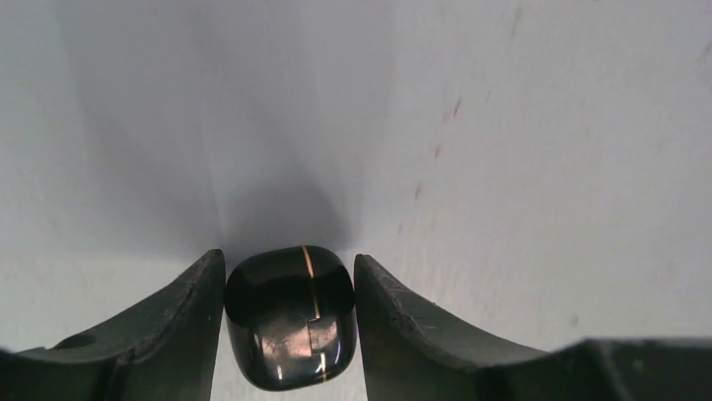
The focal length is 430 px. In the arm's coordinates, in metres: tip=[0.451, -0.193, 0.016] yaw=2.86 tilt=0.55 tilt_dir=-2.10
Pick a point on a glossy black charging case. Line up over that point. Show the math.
Glossy black charging case: pixel (290, 314)
Spot straight below the gripper: (289, 261)
Error right in the picture ≈ -0.003 m
Error up in the picture ≈ -0.009 m
Picture right, in the arm's axes = (cos(yaw), sin(yaw)) = (cos(2.86), sin(2.86)) = (-0.961, 0.278)
Picture up, in the arm's axes = (-sin(yaw), cos(yaw)) = (-0.278, -0.961)
Move = error right × picture right + error up × picture up = -0.003 × (-0.961, 0.278) + (-0.009) × (-0.278, -0.961) = (0.005, 0.008) m
Goal = tip + move = (0.451, -0.193) + (0.005, 0.008) = (0.456, -0.185) m
Distance to move = √(0.005² + 0.008²) = 0.009 m
Lined up before moving (within 0.02 m)? 0.009 < 0.02, so yes
